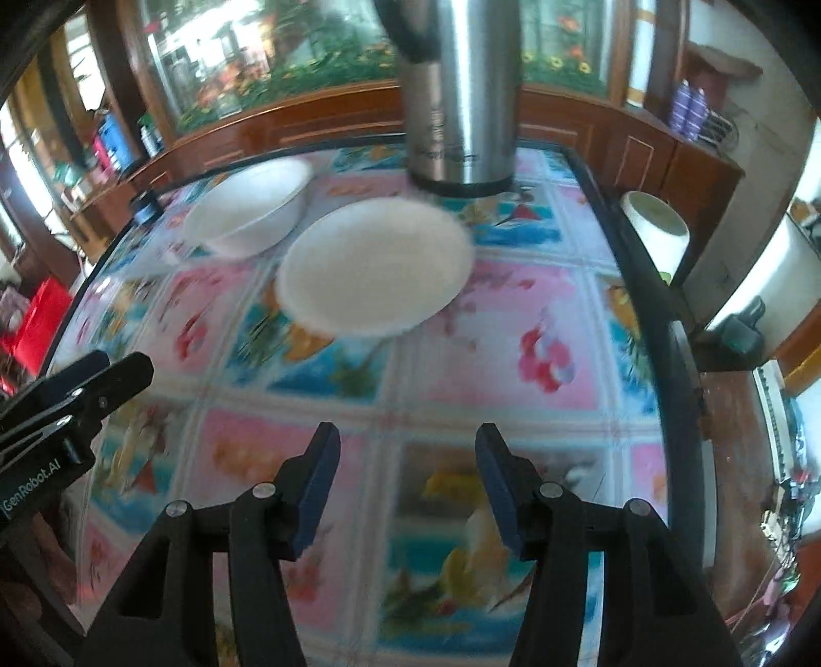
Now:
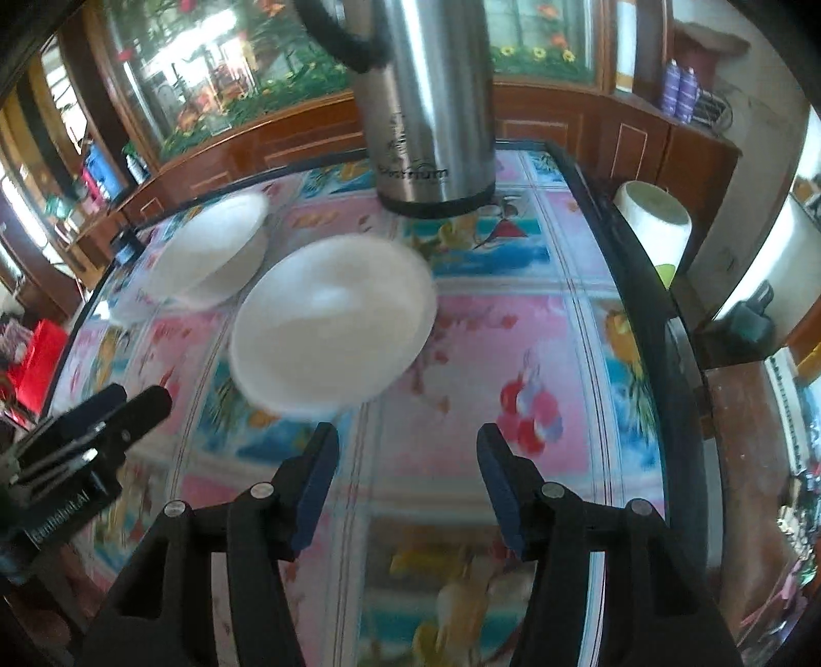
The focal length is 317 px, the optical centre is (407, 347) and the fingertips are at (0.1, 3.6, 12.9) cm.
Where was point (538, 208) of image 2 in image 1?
[551, 198]
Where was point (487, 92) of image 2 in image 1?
[516, 93]
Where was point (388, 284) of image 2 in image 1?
[426, 242]
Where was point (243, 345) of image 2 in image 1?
[289, 285]
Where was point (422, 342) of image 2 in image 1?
[454, 292]
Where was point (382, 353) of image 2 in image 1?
[418, 300]
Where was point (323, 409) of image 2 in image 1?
[360, 346]
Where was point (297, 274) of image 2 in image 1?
[342, 228]
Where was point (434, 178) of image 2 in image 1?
[465, 161]
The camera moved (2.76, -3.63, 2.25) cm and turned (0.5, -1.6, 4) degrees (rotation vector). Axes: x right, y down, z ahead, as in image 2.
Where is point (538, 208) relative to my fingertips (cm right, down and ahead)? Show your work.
Match in image 1: (551, 198)
Lens distortion: too large to triangulate
Depth ≈ 26.8 cm
Right of the camera ≈ 12.7 cm
Down from the camera ≈ -13.5 cm
Offset = (right, down, depth) − fingertips = (12.7, -13.5, 26.8) − (0.1, 3.6, 12.9) = (12.6, -17.1, 13.9) cm
Between the fingers? no
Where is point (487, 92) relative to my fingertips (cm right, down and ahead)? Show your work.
Match in image 1: (516, 93)
Lens distortion: too large to triangulate
Depth ≈ 18.8 cm
Right of the camera ≈ 6.5 cm
Down from the camera ≈ -20.6 cm
Offset = (right, down, depth) − fingertips = (6.5, -20.6, 18.8) − (0.1, 3.6, 12.9) = (6.4, -24.2, 5.9) cm
Between the fingers? no
